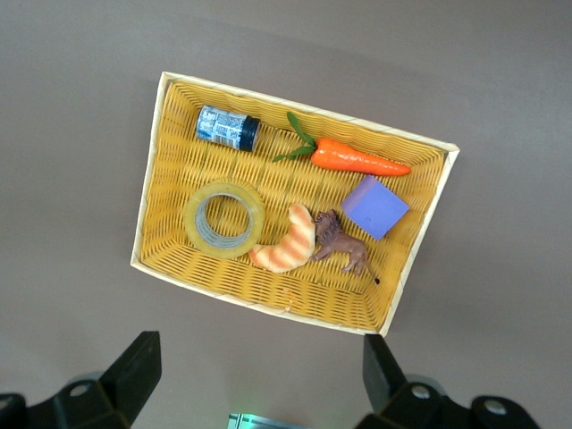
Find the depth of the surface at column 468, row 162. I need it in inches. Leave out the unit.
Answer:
19.6
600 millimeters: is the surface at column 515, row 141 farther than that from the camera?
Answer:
nope
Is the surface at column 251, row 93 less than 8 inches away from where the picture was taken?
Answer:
nope
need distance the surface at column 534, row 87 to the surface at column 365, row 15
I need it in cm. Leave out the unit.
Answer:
25.2
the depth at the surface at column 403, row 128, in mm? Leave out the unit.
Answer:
493
